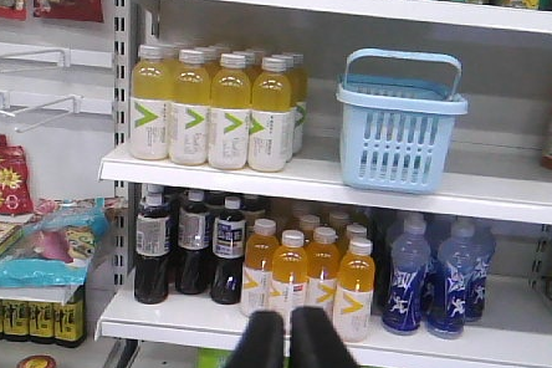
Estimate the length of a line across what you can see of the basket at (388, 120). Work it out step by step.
True span ≈ 17.0 cm
Edge pixels: (342, 117), (454, 125)
Span in the image = √((454 - 342)² + (125 - 117)²) = 112 px
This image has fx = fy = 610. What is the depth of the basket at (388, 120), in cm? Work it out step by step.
Distance = focal length · true span / span in the image = 610 · 17.0 / 112 = 92.6 cm
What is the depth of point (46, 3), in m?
1.22
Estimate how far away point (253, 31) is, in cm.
114.3
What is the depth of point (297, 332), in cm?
10.4
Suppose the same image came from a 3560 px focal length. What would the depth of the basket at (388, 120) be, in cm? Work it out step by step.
Distance = focal length · true span / span in the image = 3560 · 17.0 / 112 = 540.4 cm
